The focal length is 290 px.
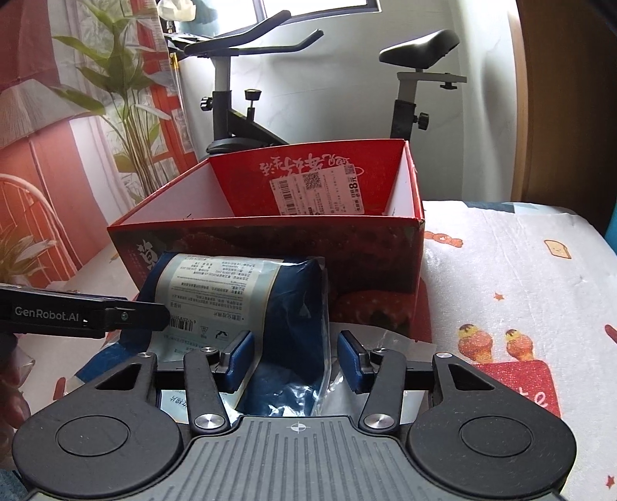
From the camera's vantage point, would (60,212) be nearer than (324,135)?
Yes

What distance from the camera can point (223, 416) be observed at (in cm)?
6.4

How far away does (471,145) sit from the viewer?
80.6 centimetres

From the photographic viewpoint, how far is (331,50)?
847 mm

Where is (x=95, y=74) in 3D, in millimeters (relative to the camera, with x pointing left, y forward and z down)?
(474, 432, -458)

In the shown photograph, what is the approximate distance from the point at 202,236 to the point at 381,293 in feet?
0.48

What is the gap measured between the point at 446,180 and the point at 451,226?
82.4cm

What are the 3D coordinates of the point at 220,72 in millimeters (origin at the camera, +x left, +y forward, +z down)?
(246, 753, -641)

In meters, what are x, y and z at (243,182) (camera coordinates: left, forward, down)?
(0.083, 0.435, -0.137)

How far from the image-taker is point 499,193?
1.947 feet

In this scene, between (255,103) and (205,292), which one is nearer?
(205,292)

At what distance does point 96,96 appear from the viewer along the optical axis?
18.03 inches

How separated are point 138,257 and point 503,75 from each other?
0.78 m

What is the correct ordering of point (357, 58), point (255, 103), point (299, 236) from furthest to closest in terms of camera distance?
1. point (255, 103)
2. point (357, 58)
3. point (299, 236)

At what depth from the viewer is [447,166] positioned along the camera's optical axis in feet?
3.28

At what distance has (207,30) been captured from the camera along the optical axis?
101.1 cm

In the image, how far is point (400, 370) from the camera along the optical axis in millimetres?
88

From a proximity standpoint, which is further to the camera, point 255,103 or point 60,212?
point 255,103

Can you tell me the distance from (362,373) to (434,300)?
0.698 feet

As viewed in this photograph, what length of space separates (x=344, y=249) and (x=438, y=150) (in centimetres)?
104.8

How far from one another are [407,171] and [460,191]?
1.00 m

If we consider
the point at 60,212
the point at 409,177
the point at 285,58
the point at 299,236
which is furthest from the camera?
the point at 285,58

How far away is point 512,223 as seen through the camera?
355 mm
